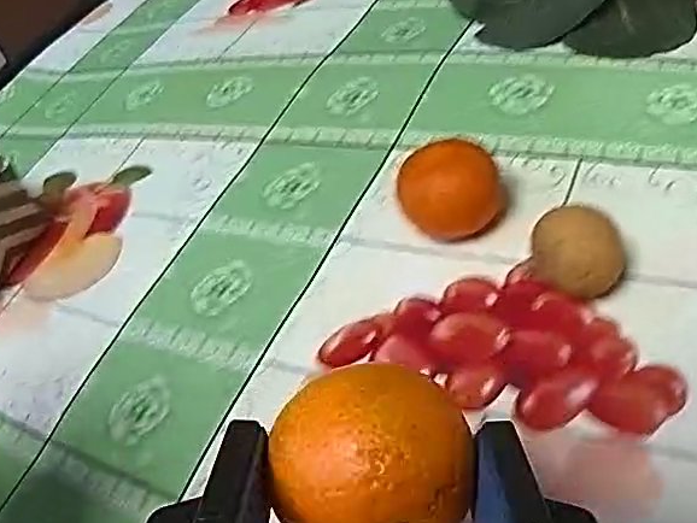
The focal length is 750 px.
Question: Tell me the width of the tan round fruit at column 575, row 240 in the real world.
Answer: 0.9 inches

Question: Camera distance of the tan round fruit at column 575, row 240?
Answer: 6.8 inches

Question: Depth estimate for the orange at column 367, row 446, please.
Answer: 4.2 inches

